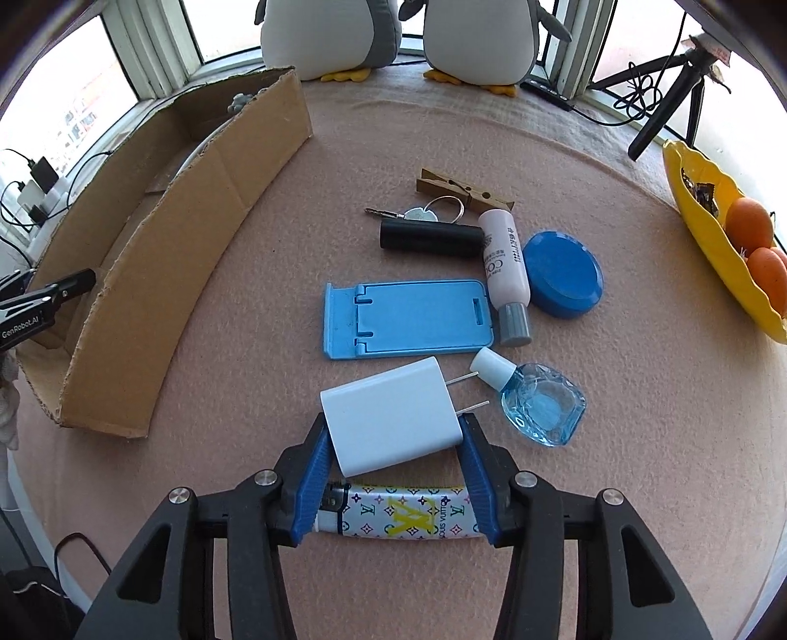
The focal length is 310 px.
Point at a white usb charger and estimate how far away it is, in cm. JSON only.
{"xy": [388, 419], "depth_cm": 10.5}
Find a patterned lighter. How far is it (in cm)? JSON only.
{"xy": [398, 512], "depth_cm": 10.5}
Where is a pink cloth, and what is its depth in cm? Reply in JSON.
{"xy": [639, 443], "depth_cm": 11.7}
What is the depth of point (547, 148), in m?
0.193
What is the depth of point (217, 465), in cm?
12.0
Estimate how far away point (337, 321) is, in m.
0.140
